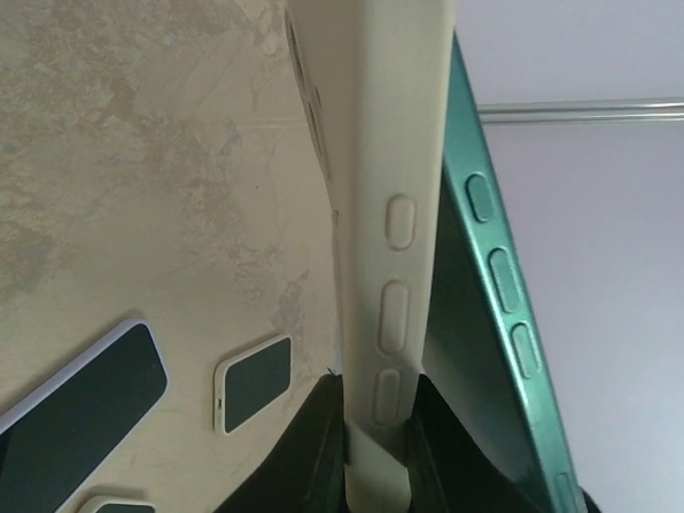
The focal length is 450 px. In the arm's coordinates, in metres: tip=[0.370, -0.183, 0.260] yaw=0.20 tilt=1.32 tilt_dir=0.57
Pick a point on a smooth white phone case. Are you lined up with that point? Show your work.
Smooth white phone case: pixel (368, 24)
Where the gripper would land if lowered vertically: (374, 397)
Offset right in the image ~ -0.039 m
Offset up in the image ~ 0.061 m
Image right, in the arm's axes = (cos(yaw), sin(yaw)) = (cos(0.20), sin(0.20)) = (0.980, 0.199)
Image up, in the arm's axes = (-sin(yaw), cos(yaw)) = (-0.199, 0.980)
Move = offset right * image right + offset up * image up = -0.039 * (0.980, 0.199) + 0.061 * (-0.199, 0.980) = (-0.050, 0.052) m
New position = tip + move = (0.370, -0.183) + (-0.050, 0.052) = (0.320, -0.131) m
Distance to move = sqrt((-0.050)**2 + 0.052**2) = 0.072 m
Lined up (within 0.02 m)? 0.072 >= 0.02, so no
